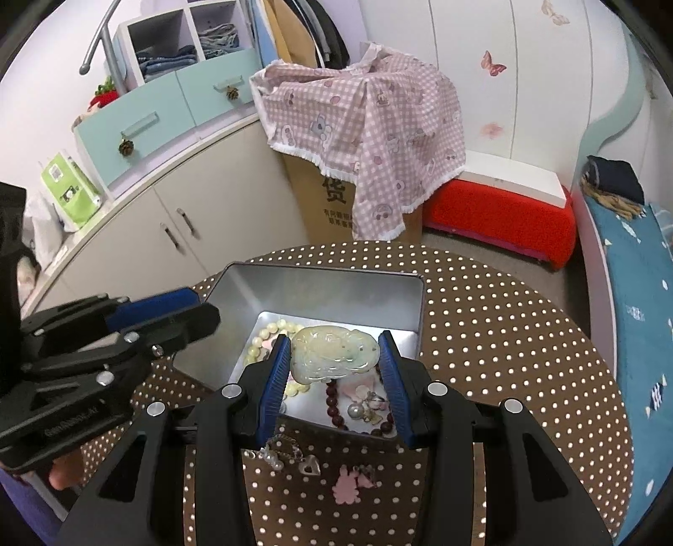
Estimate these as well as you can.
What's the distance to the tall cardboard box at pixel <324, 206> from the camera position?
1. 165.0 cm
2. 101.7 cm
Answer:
2
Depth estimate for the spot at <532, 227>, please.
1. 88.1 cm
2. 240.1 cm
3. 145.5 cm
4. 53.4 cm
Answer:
1
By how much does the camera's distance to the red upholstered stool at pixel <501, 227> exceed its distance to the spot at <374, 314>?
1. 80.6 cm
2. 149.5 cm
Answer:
1
